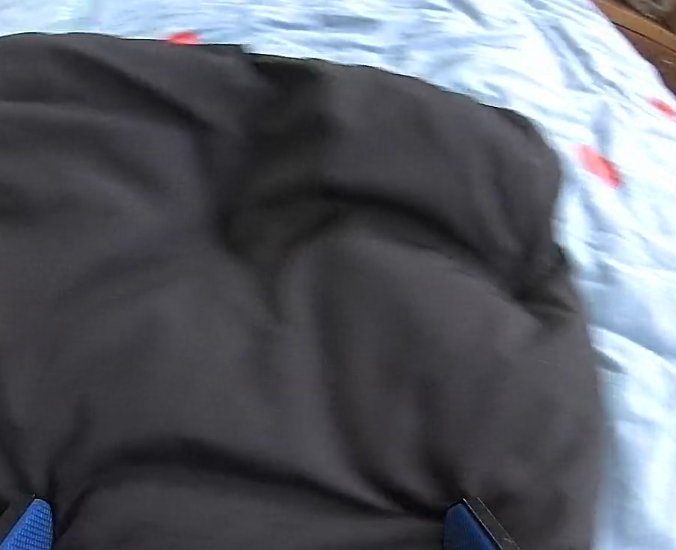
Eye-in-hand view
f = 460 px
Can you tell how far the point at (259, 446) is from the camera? About 99 mm from the camera.
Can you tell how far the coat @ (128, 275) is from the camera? About 109 mm from the camera.
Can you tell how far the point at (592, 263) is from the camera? About 252 mm from the camera.
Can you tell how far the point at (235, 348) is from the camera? About 108 mm from the camera.
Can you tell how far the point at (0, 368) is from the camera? About 89 mm from the camera.
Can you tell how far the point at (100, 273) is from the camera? About 105 mm from the camera.
